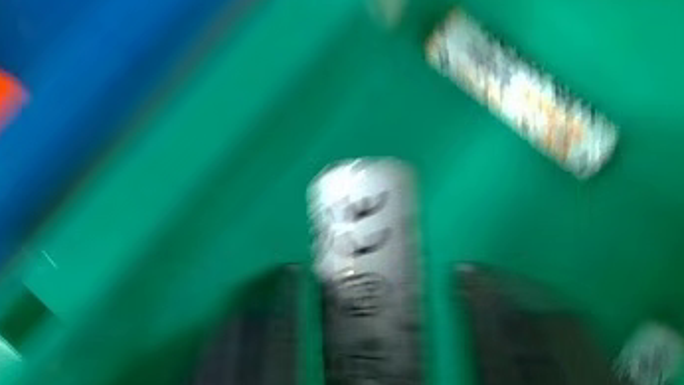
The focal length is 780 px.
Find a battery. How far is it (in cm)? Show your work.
Position in the image: (364, 340)
Edges: (323, 361), (421, 356)
Span in the image = √((421 - 323)² + (361 - 356)²) = 98 px
Actual span ≈ 1.3 cm
Depth = focal length · actual span / span in the image = 780 · 1.3 / 98 = 10.3 cm
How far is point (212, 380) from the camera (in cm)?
7.6
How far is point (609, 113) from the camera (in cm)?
18.5
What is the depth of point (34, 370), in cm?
10.9
